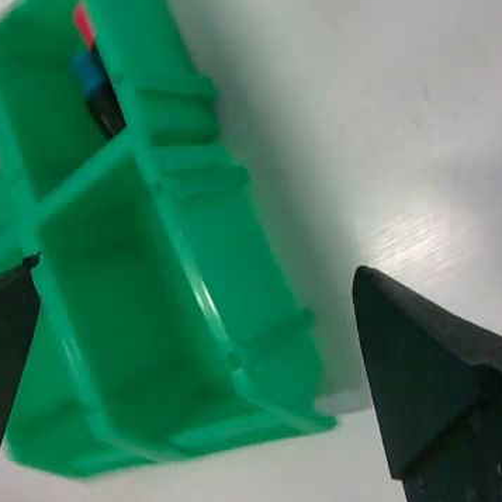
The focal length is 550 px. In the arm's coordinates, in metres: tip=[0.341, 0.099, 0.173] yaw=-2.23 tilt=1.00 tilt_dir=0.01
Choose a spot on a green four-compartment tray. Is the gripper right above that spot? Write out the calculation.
Green four-compartment tray: pixel (172, 353)
Going straight down, the gripper lands at: (440, 213)
Offset right in the picture ≈ -0.156 m
Offset up in the picture ≈ -0.107 m
Picture right, in the arm's axes = (cos(yaw), sin(yaw)) = (cos(-2.23), sin(-2.23)) = (-0.612, -0.790)
Picture up, in the arm's axes = (-sin(yaw), cos(yaw)) = (0.790, -0.612)
Move = offset right × picture right + offset up × picture up = -0.156 × (-0.612, -0.790) + (-0.107) × (0.790, -0.612) = (0.011, 0.189) m
New position = tip + move = (0.341, 0.099) + (0.011, 0.189) = (0.352, 0.288) m
Length of the move = √(0.011² + 0.189²) = 0.189 m
Lined up (within 0.02 m)? 0.189 ≥ 0.02, so no
